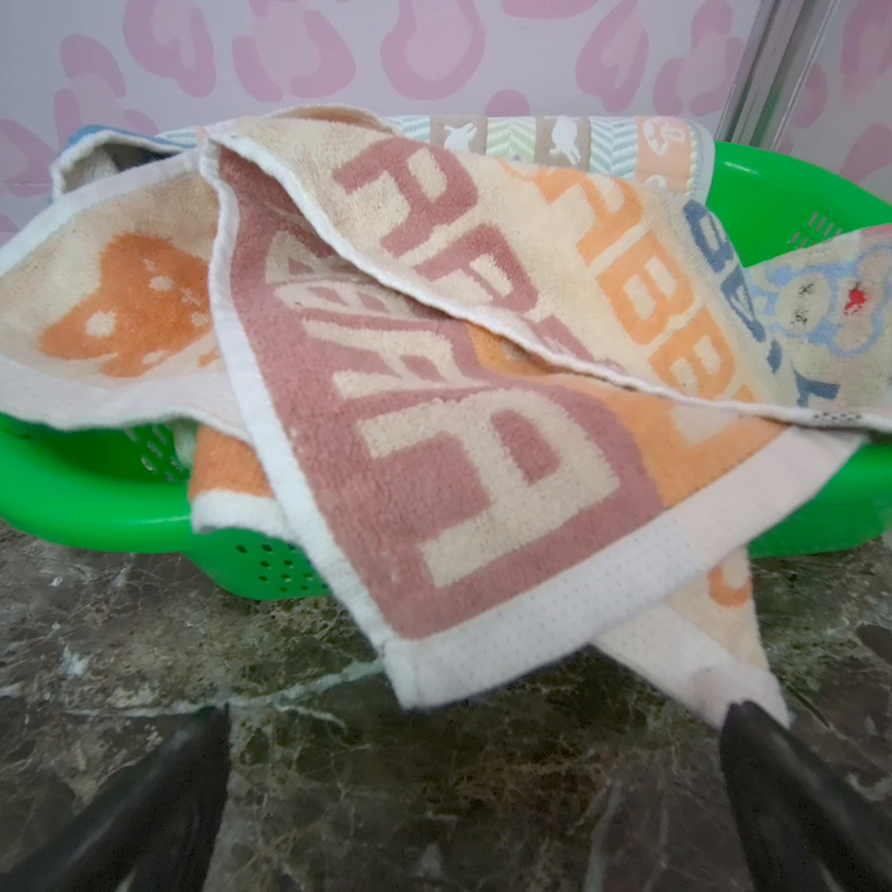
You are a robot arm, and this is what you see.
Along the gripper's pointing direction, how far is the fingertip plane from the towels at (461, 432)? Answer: 3.0 centimeters
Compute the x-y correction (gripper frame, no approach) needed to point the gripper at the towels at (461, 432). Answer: 0.1 centimeters left; 4.4 centimeters up
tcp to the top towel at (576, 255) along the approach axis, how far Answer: 14.8 centimeters
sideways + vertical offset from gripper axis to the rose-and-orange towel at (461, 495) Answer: 0.1 centimeters left; 3.6 centimeters up
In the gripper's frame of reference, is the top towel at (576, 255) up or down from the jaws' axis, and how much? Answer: 6.1 centimeters up
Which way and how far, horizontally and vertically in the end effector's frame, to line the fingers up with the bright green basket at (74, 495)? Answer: 8.6 centimeters left; 2.9 centimeters up
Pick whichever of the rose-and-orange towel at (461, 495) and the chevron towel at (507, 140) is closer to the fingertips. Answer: the rose-and-orange towel
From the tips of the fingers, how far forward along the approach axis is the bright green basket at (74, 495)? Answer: 3.3 centimeters
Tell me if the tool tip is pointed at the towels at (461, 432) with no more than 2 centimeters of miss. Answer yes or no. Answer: no
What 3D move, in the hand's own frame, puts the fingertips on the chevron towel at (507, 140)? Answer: 2.4 centimeters right; 10.5 centimeters up; 27.8 centimeters forward
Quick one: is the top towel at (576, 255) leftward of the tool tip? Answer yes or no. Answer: no
